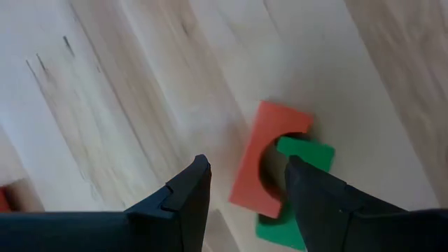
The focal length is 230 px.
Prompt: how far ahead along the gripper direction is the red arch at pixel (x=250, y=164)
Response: 15 millimeters.

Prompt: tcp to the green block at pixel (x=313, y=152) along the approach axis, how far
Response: 11 millimeters.

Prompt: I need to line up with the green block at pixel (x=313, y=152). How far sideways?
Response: Right by 36 millimeters.

